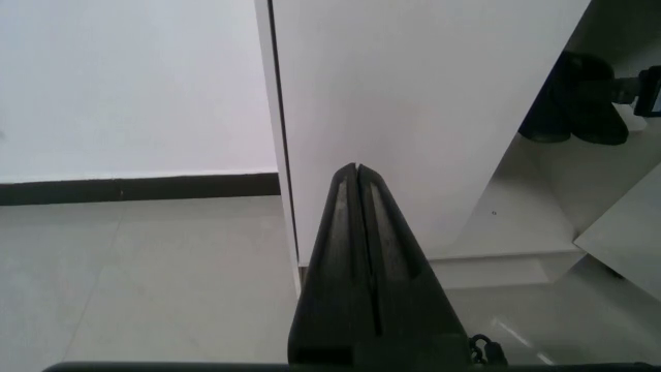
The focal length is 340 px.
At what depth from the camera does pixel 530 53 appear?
248 mm

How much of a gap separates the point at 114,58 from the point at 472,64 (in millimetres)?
479

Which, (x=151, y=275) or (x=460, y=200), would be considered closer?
(x=460, y=200)

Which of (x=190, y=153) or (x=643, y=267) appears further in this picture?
(x=190, y=153)

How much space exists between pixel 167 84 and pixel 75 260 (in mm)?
371

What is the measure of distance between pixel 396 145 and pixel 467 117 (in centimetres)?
6.6

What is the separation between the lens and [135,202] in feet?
2.180

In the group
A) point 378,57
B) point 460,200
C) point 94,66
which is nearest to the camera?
point 378,57

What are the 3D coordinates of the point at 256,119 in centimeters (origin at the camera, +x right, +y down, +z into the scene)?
(-11.9, -12.0, 55.7)

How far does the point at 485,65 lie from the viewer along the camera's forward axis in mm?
254

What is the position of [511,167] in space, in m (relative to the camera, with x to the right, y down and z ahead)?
(0.327, -0.042, 0.591)

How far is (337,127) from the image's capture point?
28.8cm

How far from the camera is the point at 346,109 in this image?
0.274m

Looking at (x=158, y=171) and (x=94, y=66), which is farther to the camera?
(x=158, y=171)

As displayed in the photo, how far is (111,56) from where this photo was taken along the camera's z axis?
18.49 inches

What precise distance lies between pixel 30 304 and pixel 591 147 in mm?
927

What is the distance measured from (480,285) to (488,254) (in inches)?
5.08

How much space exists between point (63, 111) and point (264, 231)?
38.1 centimetres

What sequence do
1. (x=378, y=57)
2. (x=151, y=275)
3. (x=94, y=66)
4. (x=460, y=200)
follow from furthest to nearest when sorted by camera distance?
(x=151, y=275)
(x=94, y=66)
(x=460, y=200)
(x=378, y=57)

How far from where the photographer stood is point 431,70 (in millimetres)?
254

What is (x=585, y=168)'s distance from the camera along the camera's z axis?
1.655 ft

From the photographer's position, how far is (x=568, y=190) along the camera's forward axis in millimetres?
540

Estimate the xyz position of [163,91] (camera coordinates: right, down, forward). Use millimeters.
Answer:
(-253, -154, 513)
